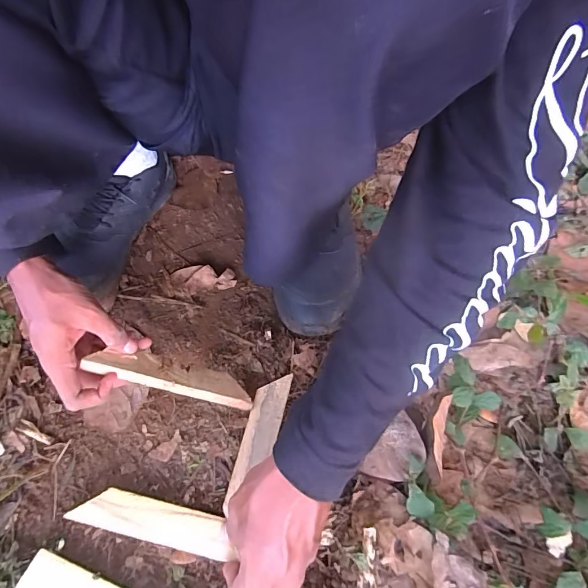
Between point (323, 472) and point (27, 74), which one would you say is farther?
point (323, 472)

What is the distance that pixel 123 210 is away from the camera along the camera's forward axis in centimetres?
45.7

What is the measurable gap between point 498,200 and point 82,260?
0.418 meters

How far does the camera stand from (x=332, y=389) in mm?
281

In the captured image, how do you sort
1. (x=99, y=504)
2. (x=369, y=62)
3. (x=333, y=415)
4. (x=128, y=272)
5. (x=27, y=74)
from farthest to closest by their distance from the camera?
(x=128, y=272), (x=99, y=504), (x=333, y=415), (x=27, y=74), (x=369, y=62)

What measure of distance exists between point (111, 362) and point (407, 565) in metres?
0.310

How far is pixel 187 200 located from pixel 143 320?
0.597 ft

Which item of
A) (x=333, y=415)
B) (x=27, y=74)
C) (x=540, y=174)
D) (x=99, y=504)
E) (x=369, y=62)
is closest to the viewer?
(x=369, y=62)

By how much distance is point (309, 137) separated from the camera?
0.180 meters

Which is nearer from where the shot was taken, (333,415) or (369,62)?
(369,62)

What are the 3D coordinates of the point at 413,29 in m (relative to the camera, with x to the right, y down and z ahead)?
(0.035, -0.079, 0.116)

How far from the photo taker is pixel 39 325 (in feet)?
1.068

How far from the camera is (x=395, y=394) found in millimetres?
271

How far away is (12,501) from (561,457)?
528 millimetres

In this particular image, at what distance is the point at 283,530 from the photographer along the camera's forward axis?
0.286m

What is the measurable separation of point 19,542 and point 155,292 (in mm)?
273

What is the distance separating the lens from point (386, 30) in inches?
4.53

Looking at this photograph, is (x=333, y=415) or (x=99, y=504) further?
(x=99, y=504)

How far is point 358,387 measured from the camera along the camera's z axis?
0.269 meters

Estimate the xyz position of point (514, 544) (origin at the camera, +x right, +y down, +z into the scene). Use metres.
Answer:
(0.198, 0.226, 0.380)

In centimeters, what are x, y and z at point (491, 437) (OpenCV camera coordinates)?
(19.8, 14.3, 41.8)

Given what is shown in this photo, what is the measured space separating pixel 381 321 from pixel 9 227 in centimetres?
29.1

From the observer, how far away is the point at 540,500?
15.57 inches
